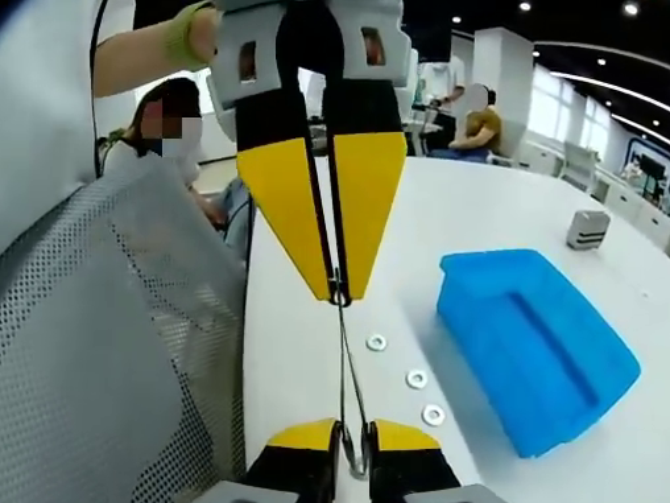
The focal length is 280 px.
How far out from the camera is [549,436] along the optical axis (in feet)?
0.299

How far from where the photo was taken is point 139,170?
184mm

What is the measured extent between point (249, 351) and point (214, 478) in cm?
10.3

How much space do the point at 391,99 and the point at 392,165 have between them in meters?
0.023

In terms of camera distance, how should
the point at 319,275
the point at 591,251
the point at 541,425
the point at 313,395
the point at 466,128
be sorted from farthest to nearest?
the point at 466,128 > the point at 591,251 > the point at 313,395 > the point at 541,425 > the point at 319,275

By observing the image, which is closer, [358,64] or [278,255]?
[358,64]

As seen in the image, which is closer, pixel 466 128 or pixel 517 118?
pixel 466 128

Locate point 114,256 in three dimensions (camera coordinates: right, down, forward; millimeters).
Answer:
(-149, -2, 146)

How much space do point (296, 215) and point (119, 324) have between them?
151 mm

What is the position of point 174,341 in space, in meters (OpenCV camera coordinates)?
(-0.118, 0.061, 0.173)

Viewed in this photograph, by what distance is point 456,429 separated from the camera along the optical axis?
13.8 centimetres

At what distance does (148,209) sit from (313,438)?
0.205 metres

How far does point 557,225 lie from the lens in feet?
1.406

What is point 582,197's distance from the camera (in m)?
0.684

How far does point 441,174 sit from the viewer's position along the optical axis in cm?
63.1

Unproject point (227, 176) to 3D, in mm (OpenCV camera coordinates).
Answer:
(-1323, -951, 3196)

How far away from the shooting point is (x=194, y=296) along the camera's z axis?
20.9cm

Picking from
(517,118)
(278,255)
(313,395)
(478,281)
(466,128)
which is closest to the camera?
(313,395)

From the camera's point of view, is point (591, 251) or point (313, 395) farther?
point (591, 251)

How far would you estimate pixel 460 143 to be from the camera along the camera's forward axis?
1.916 m

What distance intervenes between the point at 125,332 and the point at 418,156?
240.4cm

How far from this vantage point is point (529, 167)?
8.369ft

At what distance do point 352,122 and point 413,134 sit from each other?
2.277 metres
